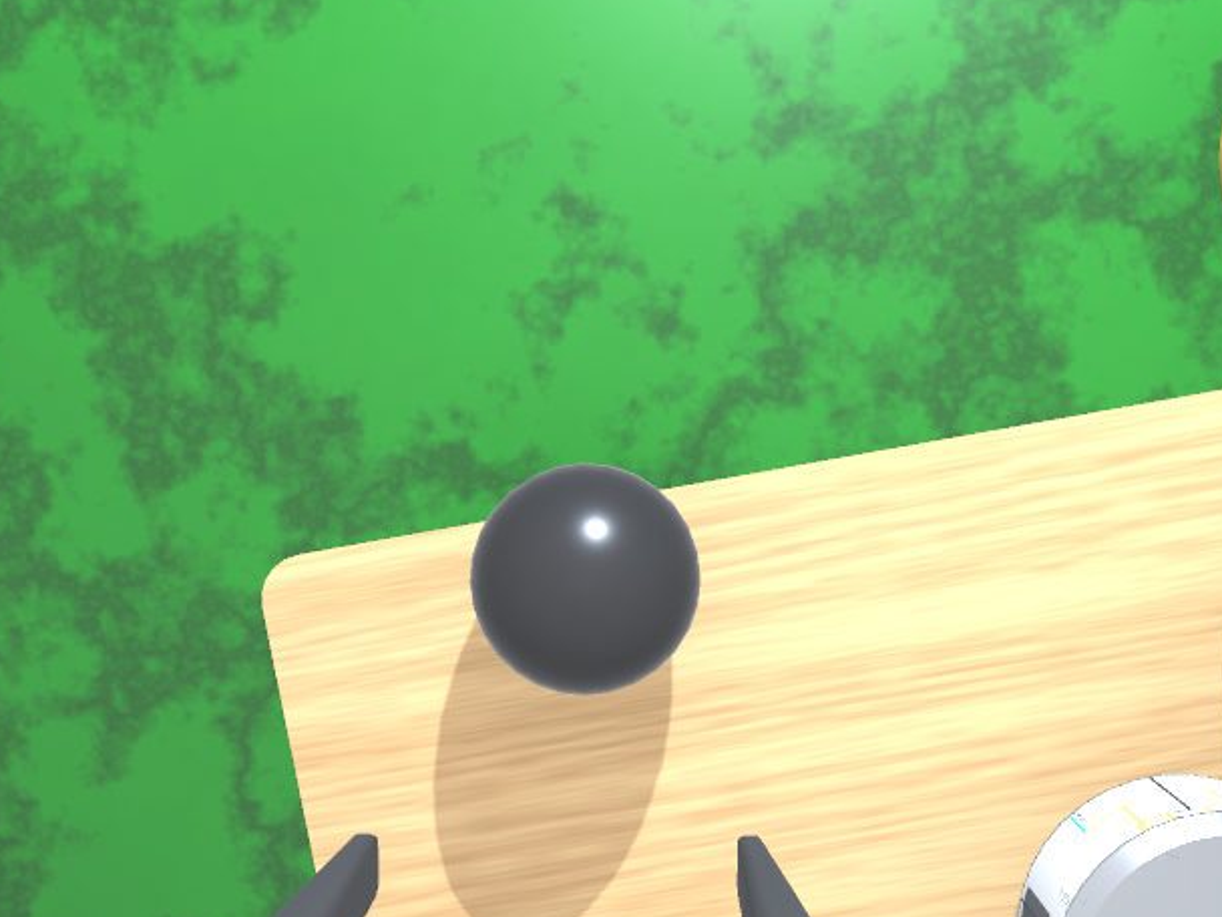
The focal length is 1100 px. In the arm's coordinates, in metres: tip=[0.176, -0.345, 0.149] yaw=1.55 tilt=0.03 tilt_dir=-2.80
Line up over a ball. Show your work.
Ball: pixel (585, 580)
Spot straight below the gripper: (606, 633)
Offset right in the picture ≈ -0.004 m
Offset up in the picture ≈ 0.012 m
Picture right, in the arm's axes = (cos(yaw), sin(yaw)) = (cos(1.55), sin(1.55)) = (0.021, 1.000)
Picture up, in the arm's axes = (-sin(yaw), cos(yaw)) = (-1.000, 0.021)
Move = offset right * picture right + offset up * picture up = -0.004 * (0.021, 1.000) + 0.012 * (-1.000, 0.021) = (-0.012, -0.004) m
Goal = tip + move = (0.176, -0.345) + (-0.012, -0.004) = (0.164, -0.349) m
Length of the move = sqrt((-0.012)^2 + (-0.004)^2) = 0.013 m
Lined up to begin with (within 0.02 m)? 0.013 < 0.02, so yes
